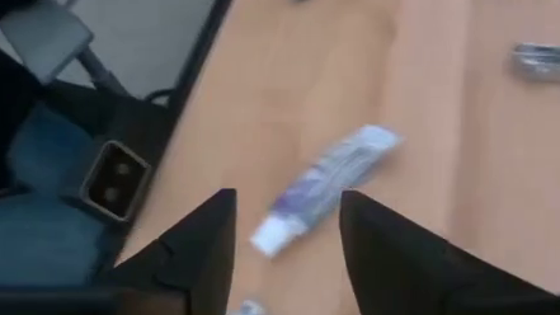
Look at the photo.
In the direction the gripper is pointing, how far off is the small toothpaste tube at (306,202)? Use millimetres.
108
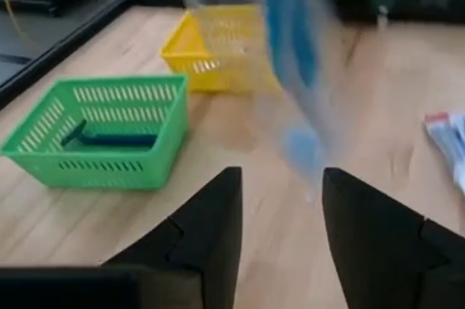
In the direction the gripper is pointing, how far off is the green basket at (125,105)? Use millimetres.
315
